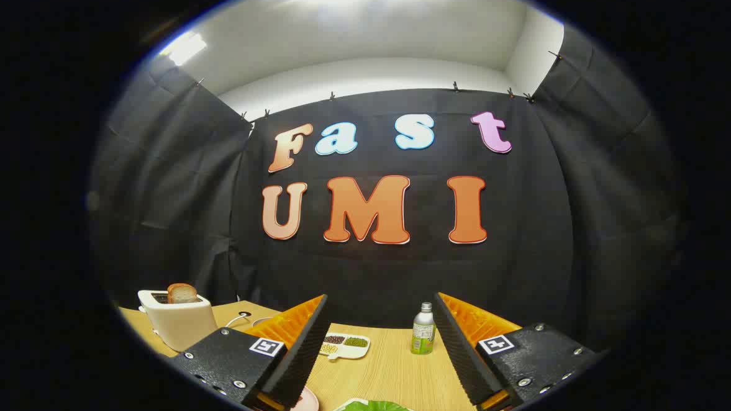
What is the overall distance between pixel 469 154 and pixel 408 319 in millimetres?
879

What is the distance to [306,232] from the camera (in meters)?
0.932

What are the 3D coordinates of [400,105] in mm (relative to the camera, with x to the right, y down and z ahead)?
(187, -658, 1020)

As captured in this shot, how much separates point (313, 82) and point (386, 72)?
23.90 inches

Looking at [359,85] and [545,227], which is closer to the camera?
[545,227]

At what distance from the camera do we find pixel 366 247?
0.830m

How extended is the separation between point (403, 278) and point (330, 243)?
0.357 m

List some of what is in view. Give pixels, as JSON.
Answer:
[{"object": "bench", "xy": [384, 373]}]

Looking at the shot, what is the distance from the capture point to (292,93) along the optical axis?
4.550ft

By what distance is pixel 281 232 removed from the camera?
98.2cm

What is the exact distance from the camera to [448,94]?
3.200 feet

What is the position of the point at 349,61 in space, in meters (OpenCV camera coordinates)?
(-0.180, -1.477, 1.380)

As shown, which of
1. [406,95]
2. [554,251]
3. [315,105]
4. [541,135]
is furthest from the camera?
[315,105]

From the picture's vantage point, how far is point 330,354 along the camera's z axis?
0.394 m

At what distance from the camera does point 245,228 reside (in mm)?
1073

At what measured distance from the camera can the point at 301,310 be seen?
115mm

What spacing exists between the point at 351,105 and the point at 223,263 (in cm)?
134.5

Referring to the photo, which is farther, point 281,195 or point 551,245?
point 281,195
